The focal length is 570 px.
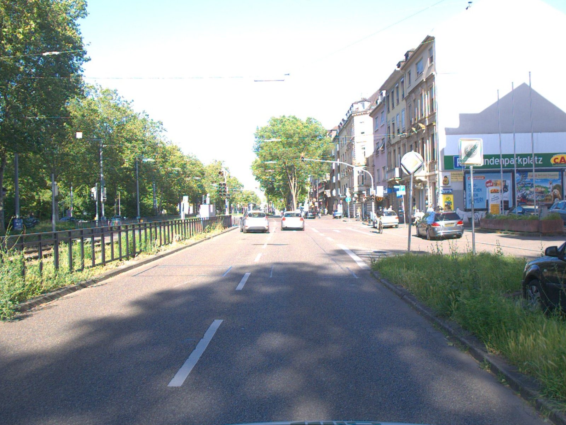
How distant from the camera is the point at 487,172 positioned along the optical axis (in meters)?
43.1

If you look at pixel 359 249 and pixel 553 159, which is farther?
pixel 553 159

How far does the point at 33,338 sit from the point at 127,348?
3.96 ft

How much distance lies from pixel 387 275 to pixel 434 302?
3953 millimetres

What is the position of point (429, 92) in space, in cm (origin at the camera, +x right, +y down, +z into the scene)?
(1179, -916, 4533)

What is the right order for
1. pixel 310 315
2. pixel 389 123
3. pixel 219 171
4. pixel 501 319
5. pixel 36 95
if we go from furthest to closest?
pixel 389 123 → pixel 219 171 → pixel 36 95 → pixel 310 315 → pixel 501 319

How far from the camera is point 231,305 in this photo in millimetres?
9090

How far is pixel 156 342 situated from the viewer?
6.59m

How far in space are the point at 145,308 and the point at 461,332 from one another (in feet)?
15.4

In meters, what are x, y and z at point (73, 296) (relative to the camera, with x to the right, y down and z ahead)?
(-3.60, 1.38, 10.01)

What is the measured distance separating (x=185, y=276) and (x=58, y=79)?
30790 mm

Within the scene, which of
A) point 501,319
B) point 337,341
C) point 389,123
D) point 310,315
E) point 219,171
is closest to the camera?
point 501,319

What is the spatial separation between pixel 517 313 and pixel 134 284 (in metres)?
7.65

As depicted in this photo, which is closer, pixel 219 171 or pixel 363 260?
pixel 363 260

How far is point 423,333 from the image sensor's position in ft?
23.1

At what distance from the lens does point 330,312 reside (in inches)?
331

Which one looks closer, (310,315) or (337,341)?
(337,341)

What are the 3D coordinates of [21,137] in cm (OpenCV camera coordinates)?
(-1899, -515, 4223)

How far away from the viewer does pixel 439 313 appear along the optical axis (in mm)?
7638

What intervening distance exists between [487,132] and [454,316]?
128ft

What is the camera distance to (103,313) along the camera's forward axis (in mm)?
8486

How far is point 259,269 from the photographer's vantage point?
1437 centimetres

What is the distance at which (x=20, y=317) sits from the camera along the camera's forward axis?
8092 millimetres
